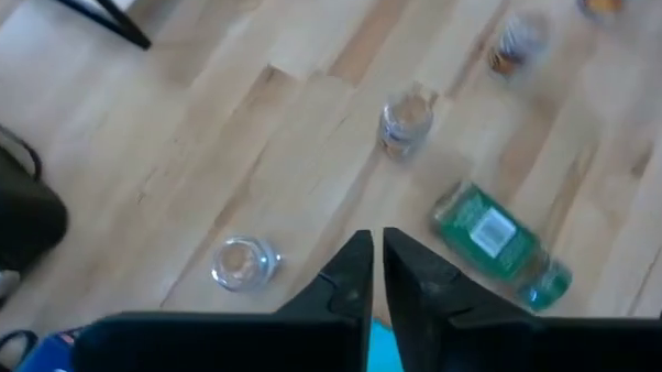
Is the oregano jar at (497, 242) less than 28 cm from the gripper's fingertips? yes
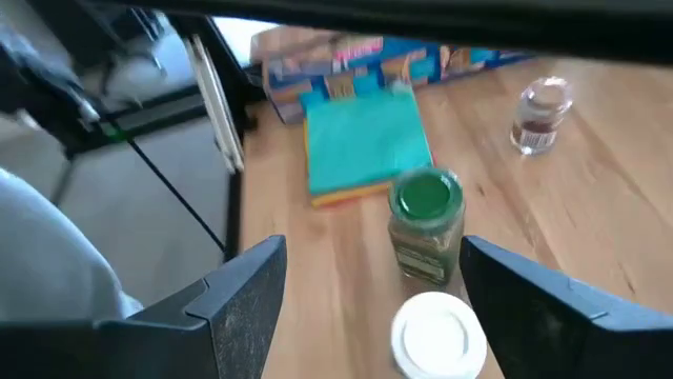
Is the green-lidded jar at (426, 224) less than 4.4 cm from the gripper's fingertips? no
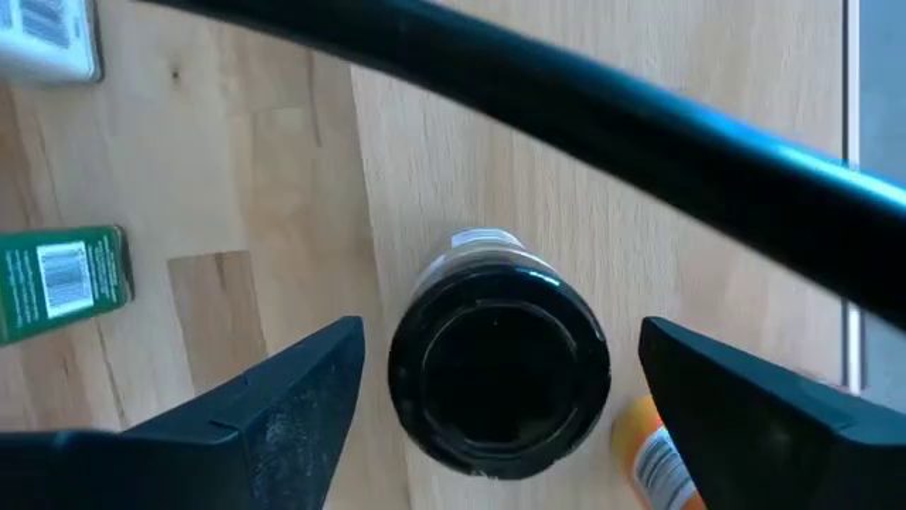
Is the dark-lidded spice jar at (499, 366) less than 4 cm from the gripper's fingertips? yes
